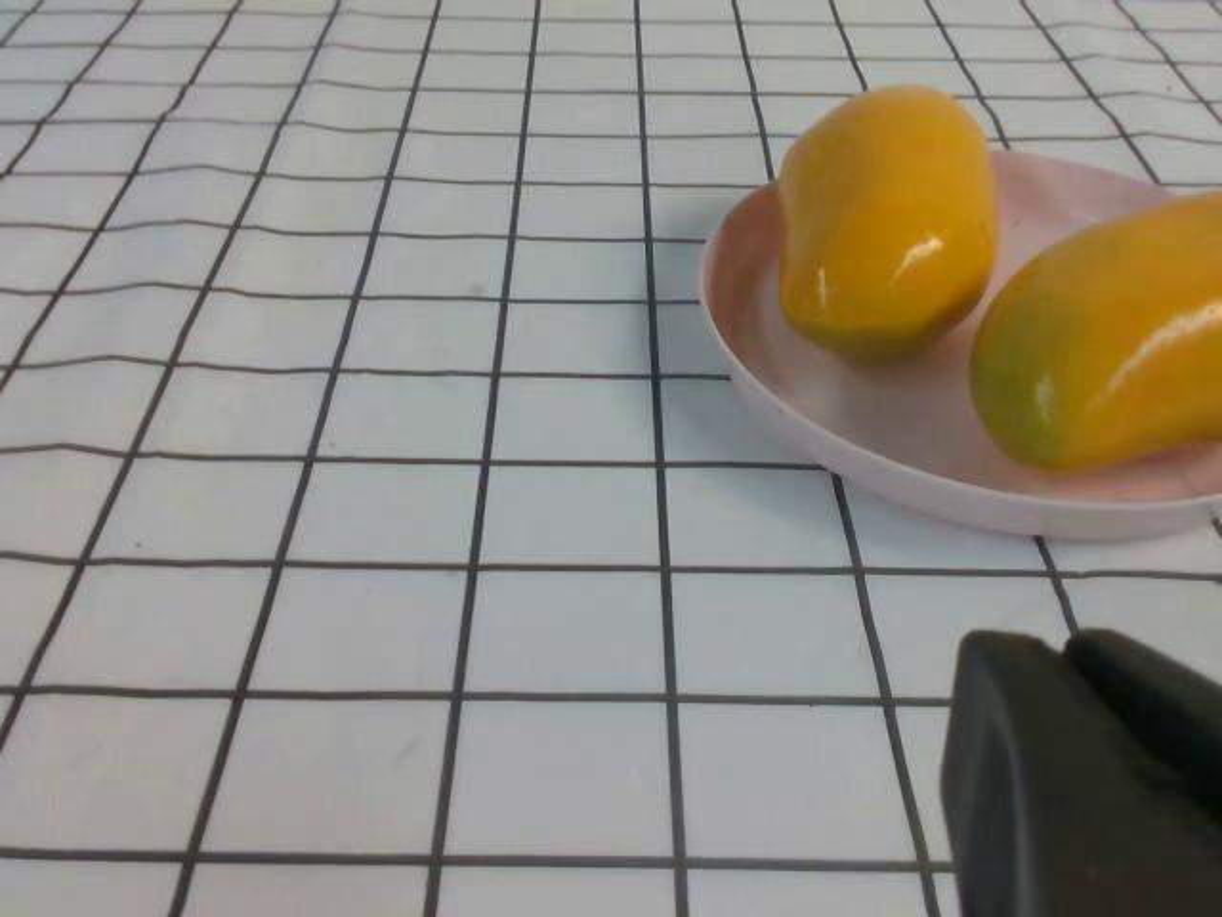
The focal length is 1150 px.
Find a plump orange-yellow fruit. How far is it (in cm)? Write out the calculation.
Pixel: (888, 201)
Opposite edges: (786, 224), (996, 220)
Size in the image = √((996 - 786)² + (224 - 220)²) = 210 px
Physical size ≈ 5.7 cm
Distance = focal length · physical size / size in the image = 1150 · 5.7 / 210 = 31.2 cm
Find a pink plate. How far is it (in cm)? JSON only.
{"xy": [898, 428], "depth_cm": 31.7}
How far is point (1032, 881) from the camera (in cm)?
8.0
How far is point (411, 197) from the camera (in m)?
0.418
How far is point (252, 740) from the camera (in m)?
0.245
